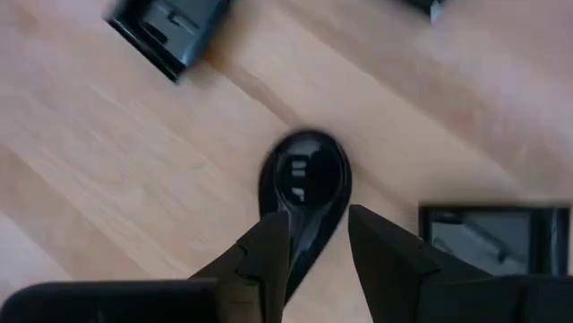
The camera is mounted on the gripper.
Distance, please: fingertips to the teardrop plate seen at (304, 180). ~50 millimetres
